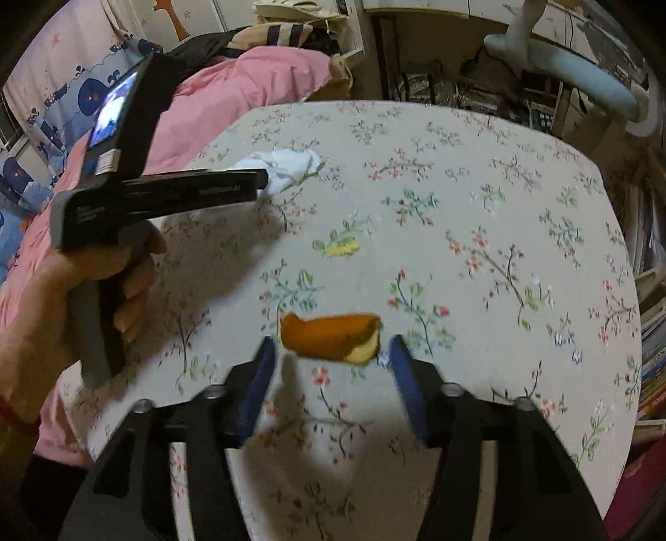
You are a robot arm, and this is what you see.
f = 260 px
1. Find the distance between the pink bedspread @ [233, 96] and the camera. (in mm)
350 mm
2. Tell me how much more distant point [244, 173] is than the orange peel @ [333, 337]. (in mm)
26 mm
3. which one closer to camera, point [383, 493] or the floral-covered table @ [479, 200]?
Point [383, 493]
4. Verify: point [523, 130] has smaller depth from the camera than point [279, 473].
No
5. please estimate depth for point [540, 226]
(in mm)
142 mm
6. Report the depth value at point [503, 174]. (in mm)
173 mm
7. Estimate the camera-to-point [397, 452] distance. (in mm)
98 mm
